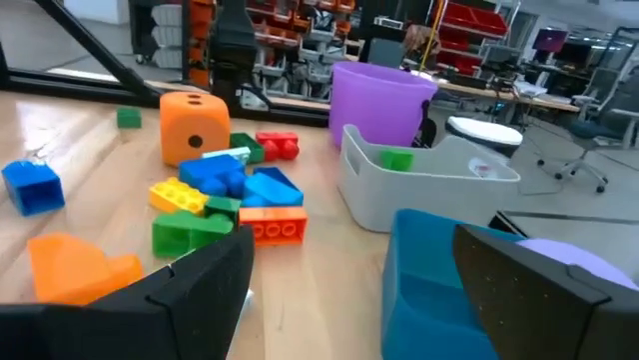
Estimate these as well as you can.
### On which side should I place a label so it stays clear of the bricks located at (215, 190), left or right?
right

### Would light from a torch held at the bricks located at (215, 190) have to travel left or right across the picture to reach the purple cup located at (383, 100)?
right

